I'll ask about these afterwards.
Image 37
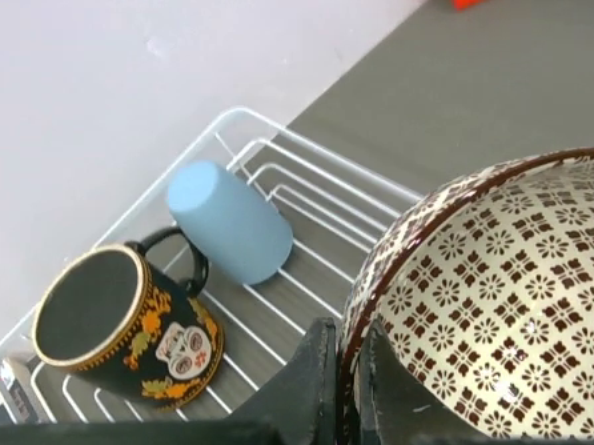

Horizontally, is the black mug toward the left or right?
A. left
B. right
A. left
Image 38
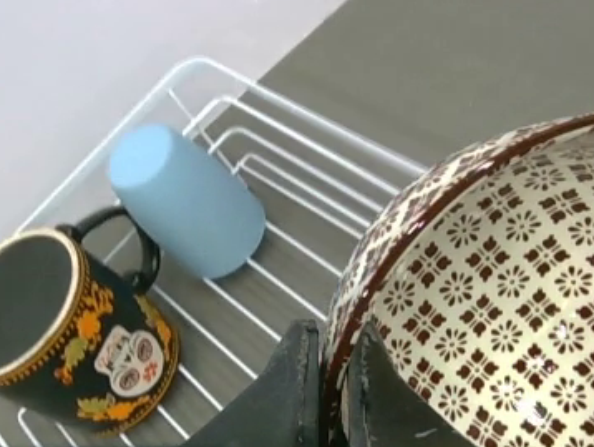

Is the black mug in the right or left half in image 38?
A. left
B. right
A. left
